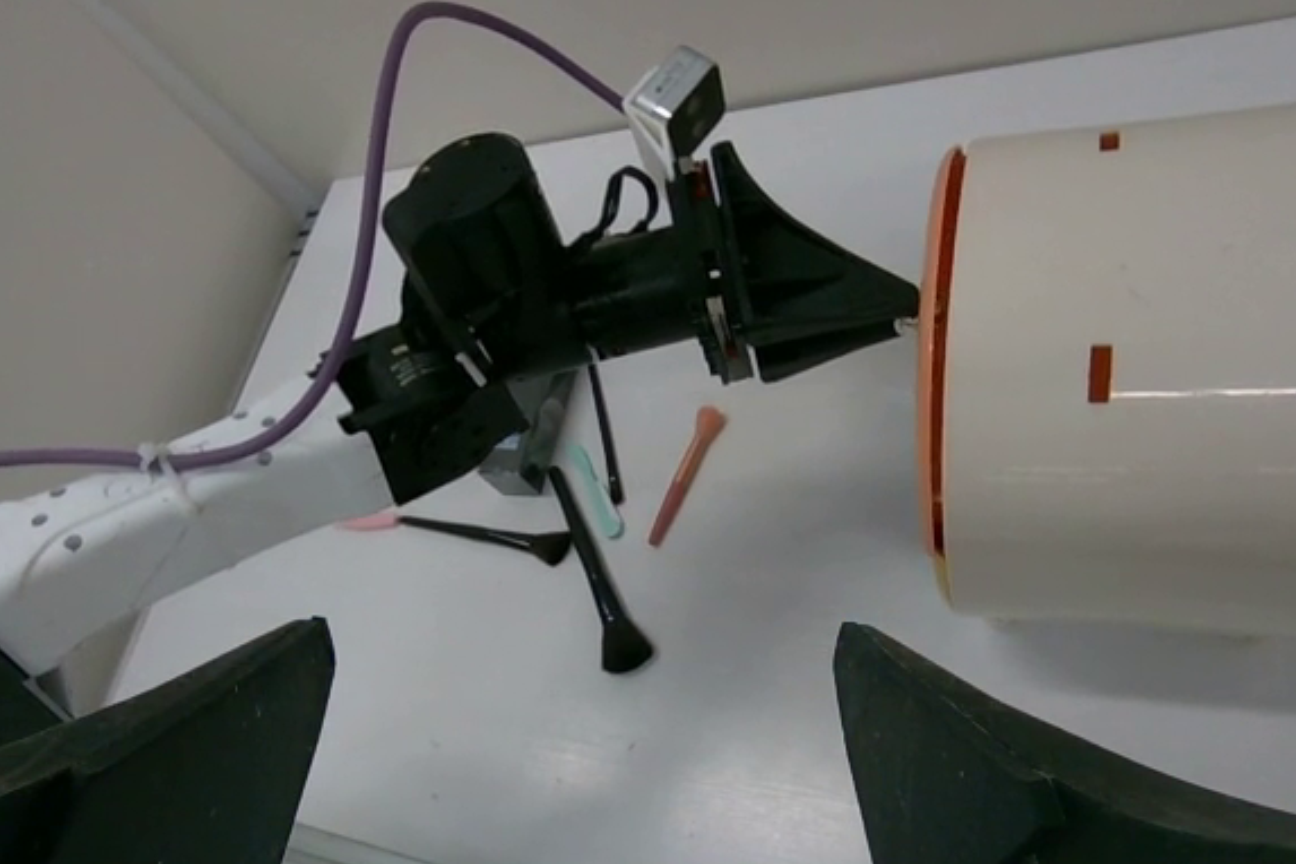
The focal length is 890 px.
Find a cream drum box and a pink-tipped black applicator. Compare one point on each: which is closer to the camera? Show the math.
Cream drum box: at (1136, 378), depth ≈ 32.7 cm
Pink-tipped black applicator: at (460, 534), depth ≈ 74.3 cm
Comparison: 32.7 < 74.3
Closer to the camera: cream drum box
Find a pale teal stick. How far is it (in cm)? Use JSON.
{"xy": [589, 473], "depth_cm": 71.6}
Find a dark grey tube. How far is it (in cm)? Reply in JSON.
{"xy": [528, 458], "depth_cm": 70.8}
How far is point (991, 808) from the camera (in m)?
0.087
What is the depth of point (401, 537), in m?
0.775
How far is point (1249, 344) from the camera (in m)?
0.311
